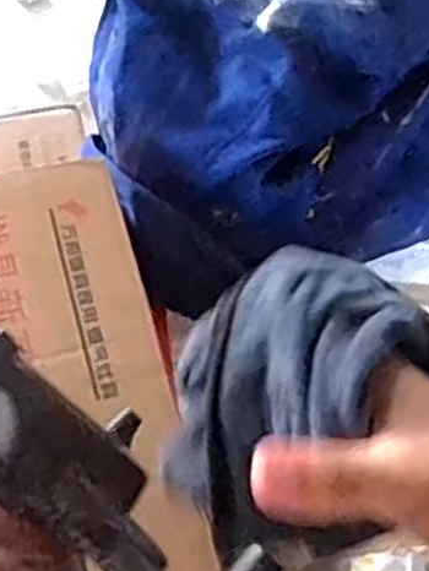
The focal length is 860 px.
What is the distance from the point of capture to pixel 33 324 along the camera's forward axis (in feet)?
2.045

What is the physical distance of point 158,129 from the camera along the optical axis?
2.363ft

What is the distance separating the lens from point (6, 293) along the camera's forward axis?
0.630 metres

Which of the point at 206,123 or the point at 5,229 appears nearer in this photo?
the point at 5,229

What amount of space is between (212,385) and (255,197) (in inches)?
14.30

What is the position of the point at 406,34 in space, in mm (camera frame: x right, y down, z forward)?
(174, -227, 760)

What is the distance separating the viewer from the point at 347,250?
74.6 cm

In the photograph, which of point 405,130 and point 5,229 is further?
point 405,130

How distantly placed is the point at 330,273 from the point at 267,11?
41.7 cm

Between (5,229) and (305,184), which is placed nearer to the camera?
(5,229)

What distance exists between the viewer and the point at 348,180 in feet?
2.445

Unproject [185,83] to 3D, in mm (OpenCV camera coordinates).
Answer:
(-25, -176, 741)

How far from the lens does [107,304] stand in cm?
63.6

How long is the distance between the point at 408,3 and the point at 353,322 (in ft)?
1.666

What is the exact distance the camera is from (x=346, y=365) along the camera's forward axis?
1.099 feet

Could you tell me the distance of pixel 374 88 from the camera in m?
0.740

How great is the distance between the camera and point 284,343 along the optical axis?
1.140 feet

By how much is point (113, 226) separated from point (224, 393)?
322mm

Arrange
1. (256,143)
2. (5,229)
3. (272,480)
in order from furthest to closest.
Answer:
(256,143), (5,229), (272,480)

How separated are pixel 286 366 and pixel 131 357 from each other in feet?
0.952

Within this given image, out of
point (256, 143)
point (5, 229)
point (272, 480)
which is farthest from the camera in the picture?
point (256, 143)

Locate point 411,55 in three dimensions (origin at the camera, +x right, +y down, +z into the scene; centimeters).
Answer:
(17.8, -20.8, 76.1)

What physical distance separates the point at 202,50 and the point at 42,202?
22.5cm
